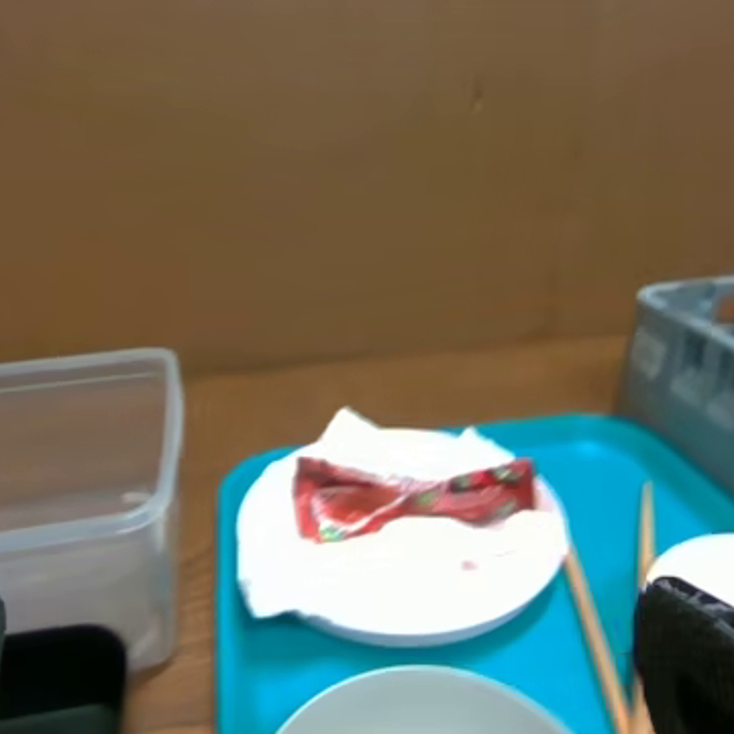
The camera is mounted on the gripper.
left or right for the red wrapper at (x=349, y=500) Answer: right
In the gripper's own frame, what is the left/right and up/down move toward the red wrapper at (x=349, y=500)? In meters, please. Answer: 0.015 right, then 0.159 down
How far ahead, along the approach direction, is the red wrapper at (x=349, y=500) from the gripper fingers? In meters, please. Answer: 0.233
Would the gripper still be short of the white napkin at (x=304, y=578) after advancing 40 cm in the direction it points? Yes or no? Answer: No
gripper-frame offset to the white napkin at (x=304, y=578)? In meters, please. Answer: 0.010 left, then 0.183 down, then 0.197 forward
